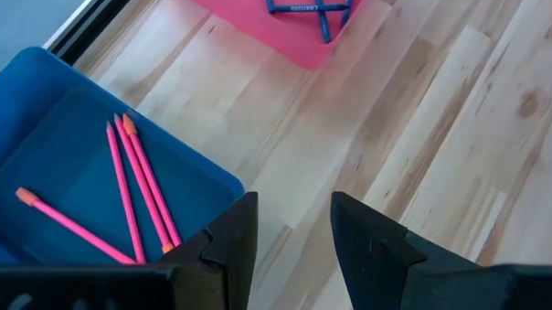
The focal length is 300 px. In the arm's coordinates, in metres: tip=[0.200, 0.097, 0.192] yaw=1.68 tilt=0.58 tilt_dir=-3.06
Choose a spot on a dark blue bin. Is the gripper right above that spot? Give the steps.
Dark blue bin: pixel (46, 110)
Where the gripper would land: (280, 218)
Error right in the image: about -0.261 m
Error up in the image: about 0.117 m
Image right, in the arm's axes = (cos(yaw), sin(yaw)) = (cos(1.68), sin(1.68)) = (-0.109, 0.994)
Image up, in the arm's axes = (-sin(yaw), cos(yaw)) = (-0.994, -0.109)
Move = error right * image right + error up * image up = -0.261 * (-0.109, 0.994) + 0.117 * (-0.994, -0.109) = (-0.088, -0.272) m
Goal = tip + move = (0.200, 0.097) + (-0.088, -0.272) = (0.112, -0.175) m
Length of the move = sqrt((-0.088)^2 + (-0.272)^2) = 0.286 m
Lined up (within 0.02 m)? 0.286 >= 0.02, so no
